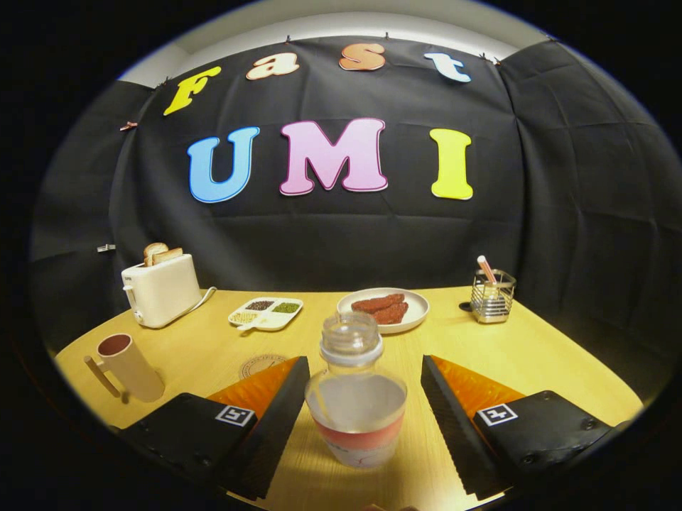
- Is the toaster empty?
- No, it has bread in it.
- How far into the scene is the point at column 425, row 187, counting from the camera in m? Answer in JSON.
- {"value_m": 0.691}
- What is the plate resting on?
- A light wooden table.
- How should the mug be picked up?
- Grip it gently by its handle and keep it level.
